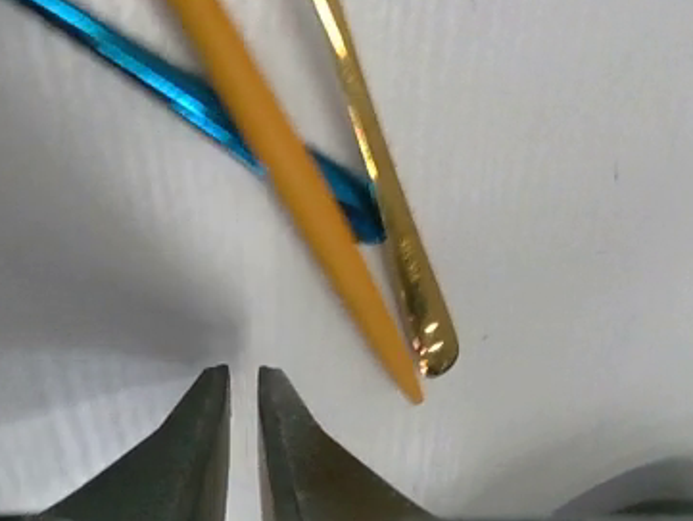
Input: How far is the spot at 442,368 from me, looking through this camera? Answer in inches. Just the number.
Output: 7.6
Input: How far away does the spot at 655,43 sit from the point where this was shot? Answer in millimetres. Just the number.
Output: 181
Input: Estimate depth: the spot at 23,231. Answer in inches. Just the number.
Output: 4.6
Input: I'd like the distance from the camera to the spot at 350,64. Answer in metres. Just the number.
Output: 0.134
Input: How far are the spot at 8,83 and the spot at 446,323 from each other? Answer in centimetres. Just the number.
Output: 11.4
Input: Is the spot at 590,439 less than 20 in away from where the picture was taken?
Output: Yes
